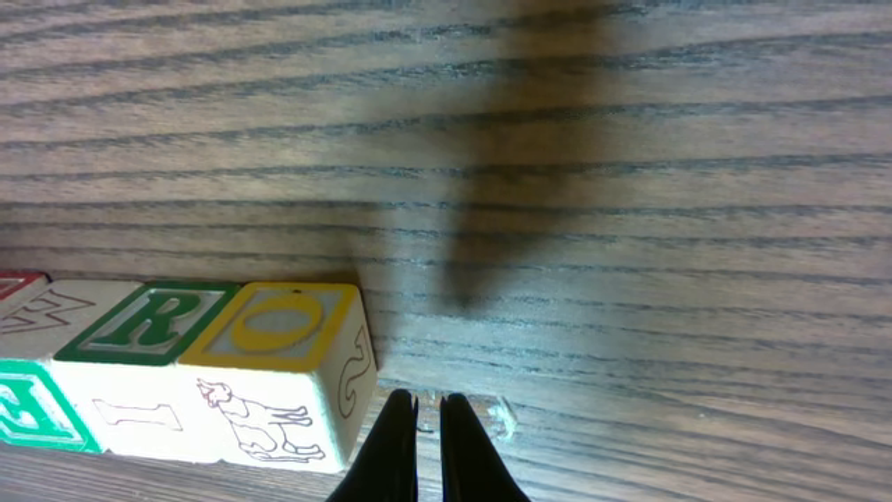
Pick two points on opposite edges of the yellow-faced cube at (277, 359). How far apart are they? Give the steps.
True size ≈ 4.1 cm
Endpoints: (277, 283), (277, 466)
Apparent size = 466 − 283 = 183 px
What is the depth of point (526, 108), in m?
0.08
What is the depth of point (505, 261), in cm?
9.9
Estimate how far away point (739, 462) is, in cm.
11.8
